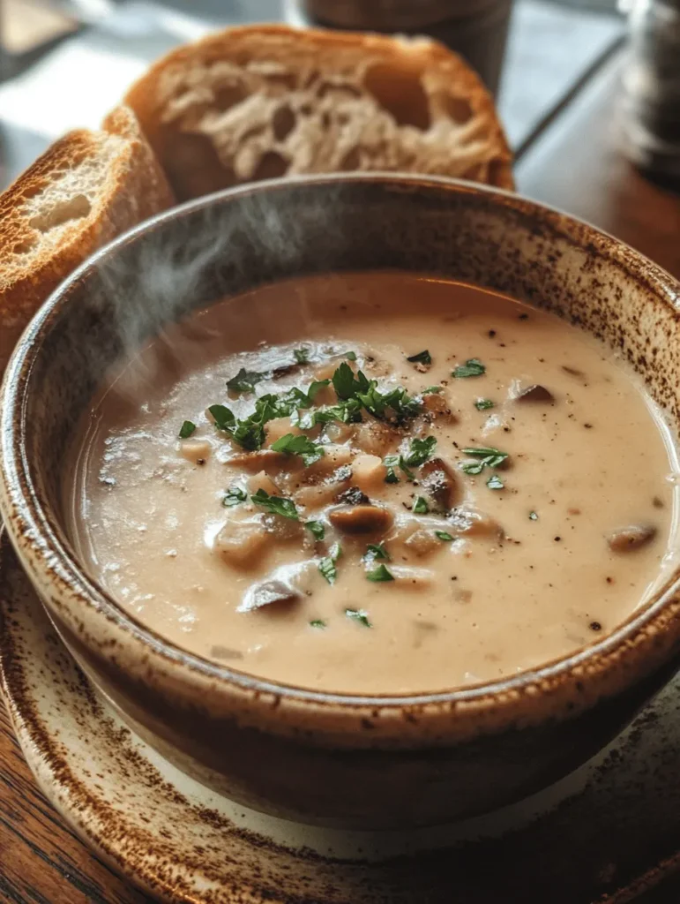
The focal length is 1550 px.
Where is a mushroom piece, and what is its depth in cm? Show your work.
Location: (361, 519)
Opposite edges: (328, 516), (392, 519)
Apparent span = sqrt((392 - 328)**2 + (519 - 516)**2) = 64 px
True span ~ 1.3 cm
Distance from the camera = focal length * true span / apparent span = 1550 * 1.3 / 64 = 31.5 cm
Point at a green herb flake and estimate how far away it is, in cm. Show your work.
Location: (300, 448)
Opposite edges: (272, 443), (324, 455)
Apparent span = sqrt((324 - 272)**2 + (455 - 443)**2) = 53 px
True span ~ 1.1 cm
Distance from the camera = focal length * true span / apparent span = 1550 * 1.1 / 53 = 32.2 cm
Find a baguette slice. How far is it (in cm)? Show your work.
Location: (315, 109)
Opposite edges: (125, 101), (494, 115)
Apparent span = sqrt((494 - 125)**2 + (115 - 101)**2) = 369 px
True span ~ 10.2 cm
Distance from the camera = focal length * true span / apparent span = 1550 * 10.2 / 369 = 42.8 cm
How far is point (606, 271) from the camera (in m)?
0.344
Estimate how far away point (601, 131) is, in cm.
49.9
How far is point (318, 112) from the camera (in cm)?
43.0
